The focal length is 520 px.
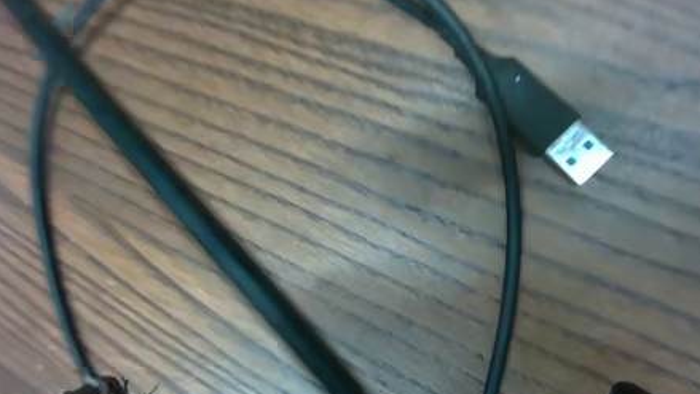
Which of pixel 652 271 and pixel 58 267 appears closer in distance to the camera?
pixel 652 271

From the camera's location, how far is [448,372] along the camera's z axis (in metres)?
0.15

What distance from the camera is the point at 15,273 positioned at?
0.646 ft

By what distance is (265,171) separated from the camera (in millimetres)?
166

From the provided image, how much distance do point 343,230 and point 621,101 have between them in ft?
0.28

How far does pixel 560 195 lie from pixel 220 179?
105 millimetres

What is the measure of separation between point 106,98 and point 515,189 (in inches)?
5.51

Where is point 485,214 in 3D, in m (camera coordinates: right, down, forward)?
(0.039, 0.005, 0.146)

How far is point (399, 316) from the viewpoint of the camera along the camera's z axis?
154mm

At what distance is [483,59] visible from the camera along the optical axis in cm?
14.4

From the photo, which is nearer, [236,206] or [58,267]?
[236,206]

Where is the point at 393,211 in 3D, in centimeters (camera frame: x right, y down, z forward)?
(1.3, 0.4, 15.4)

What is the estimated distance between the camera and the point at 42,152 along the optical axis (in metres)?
0.19

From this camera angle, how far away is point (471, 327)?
148mm

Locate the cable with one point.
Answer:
(507,254)

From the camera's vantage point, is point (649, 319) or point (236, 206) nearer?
point (649, 319)

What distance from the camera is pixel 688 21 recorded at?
13.0 centimetres

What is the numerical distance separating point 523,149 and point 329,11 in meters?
0.07
